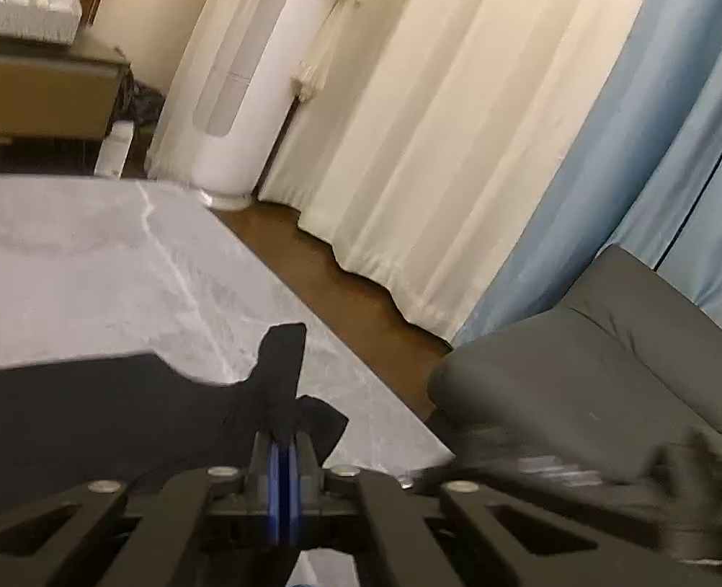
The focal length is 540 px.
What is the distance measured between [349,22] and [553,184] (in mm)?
899

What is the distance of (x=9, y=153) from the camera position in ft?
3.910

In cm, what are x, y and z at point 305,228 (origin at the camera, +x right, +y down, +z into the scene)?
(-20.4, -23.9, 200.1)

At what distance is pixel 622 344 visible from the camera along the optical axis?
4.202 feet

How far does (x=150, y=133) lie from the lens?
69.10 inches

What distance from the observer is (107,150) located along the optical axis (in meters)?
1.526

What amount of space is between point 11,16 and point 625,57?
1.609m

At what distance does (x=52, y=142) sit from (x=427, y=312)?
1.245m

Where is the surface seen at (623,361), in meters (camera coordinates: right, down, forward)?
(0.637, 0.150, 1.192)

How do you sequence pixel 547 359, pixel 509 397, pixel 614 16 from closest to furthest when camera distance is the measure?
pixel 509 397
pixel 547 359
pixel 614 16

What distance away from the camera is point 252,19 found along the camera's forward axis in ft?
5.107

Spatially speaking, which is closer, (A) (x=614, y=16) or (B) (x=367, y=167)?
(A) (x=614, y=16)

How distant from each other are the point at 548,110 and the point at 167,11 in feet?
4.378

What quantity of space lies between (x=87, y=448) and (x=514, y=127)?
1.540 meters

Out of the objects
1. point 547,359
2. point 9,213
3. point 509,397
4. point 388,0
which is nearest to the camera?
point 9,213

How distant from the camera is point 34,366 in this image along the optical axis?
26.0 cm

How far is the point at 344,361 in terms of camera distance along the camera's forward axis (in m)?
0.431

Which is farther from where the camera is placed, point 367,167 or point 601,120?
point 367,167

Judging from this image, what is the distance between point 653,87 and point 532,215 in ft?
1.785

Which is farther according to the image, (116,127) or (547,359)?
(116,127)

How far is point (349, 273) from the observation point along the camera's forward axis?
1.927 m

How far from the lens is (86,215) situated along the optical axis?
428 mm

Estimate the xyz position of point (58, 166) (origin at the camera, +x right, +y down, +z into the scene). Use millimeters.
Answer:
(-841, -378, 1343)
